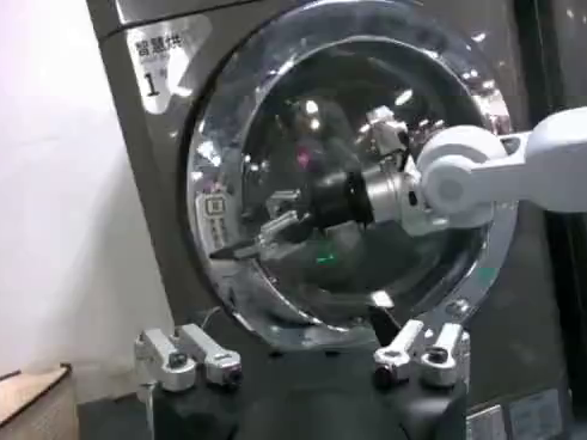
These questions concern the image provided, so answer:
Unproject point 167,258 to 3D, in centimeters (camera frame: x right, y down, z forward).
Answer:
(-19.1, 5.9, 59.2)

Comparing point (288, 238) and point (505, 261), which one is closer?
point (288, 238)

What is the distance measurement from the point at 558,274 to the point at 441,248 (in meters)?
0.291

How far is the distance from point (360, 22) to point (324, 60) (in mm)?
76

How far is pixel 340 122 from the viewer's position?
0.621m

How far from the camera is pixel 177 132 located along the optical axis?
57.1 centimetres

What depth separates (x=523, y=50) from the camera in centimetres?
72.1

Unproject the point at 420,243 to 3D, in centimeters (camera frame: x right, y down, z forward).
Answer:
(21.6, 4.0, 68.3)

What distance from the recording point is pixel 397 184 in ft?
1.441

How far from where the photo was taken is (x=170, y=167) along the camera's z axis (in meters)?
0.575

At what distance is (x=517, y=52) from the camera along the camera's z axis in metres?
0.713

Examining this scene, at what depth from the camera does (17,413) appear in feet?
2.906

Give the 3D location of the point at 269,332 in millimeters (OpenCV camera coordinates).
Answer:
(-36, 169, 586)

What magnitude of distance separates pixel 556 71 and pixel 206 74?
1.990ft

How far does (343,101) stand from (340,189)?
0.218m

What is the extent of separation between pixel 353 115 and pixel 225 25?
23.2cm

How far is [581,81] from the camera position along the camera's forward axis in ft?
2.307

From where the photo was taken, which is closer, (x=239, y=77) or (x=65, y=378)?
(x=239, y=77)

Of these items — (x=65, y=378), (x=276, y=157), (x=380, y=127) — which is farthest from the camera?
(x=65, y=378)

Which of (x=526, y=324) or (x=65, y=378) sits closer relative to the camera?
(x=526, y=324)

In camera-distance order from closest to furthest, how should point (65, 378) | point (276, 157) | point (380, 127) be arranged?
point (380, 127) → point (276, 157) → point (65, 378)

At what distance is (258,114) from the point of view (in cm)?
56.9

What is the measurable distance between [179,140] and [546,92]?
0.648 metres
